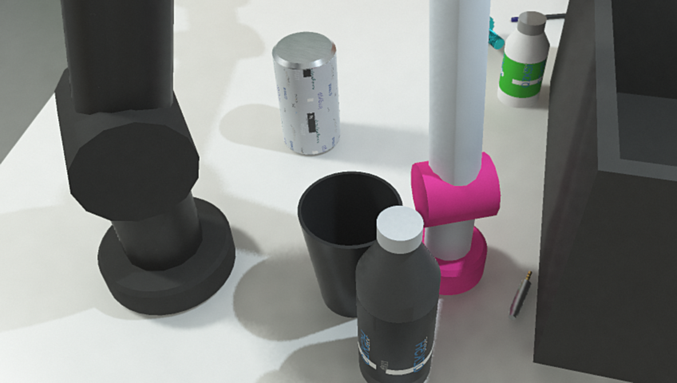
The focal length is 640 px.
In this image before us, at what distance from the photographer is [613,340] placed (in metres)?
0.48

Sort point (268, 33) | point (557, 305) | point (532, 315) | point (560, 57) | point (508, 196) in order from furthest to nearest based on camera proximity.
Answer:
point (268, 33), point (560, 57), point (508, 196), point (532, 315), point (557, 305)

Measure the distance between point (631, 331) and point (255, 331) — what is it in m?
0.30

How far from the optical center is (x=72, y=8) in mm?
408

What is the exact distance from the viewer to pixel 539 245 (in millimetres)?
619

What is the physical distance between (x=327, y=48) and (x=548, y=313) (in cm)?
33.5

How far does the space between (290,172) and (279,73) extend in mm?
111

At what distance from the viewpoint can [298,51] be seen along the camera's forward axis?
2.139 feet

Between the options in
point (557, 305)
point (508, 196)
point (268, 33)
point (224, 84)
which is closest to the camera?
point (557, 305)

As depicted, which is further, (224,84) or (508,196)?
(224,84)

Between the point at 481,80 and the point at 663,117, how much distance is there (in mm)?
388

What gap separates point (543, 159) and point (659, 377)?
0.888 ft

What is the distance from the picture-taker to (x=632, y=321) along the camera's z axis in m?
0.46

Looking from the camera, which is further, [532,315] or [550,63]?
[550,63]

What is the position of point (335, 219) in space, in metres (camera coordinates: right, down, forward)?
(-0.002, 0.024, 0.567)

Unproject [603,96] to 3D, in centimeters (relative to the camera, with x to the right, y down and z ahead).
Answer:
(17.4, -6.2, 42.4)

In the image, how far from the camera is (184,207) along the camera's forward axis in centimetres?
54.9

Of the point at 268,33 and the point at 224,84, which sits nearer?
the point at 224,84

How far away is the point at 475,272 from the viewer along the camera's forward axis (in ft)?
1.86

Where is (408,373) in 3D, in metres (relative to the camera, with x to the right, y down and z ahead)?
(0.054, 0.139, 0.495)

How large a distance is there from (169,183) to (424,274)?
204 millimetres

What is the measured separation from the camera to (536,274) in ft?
1.96

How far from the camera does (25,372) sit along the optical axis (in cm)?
54.7
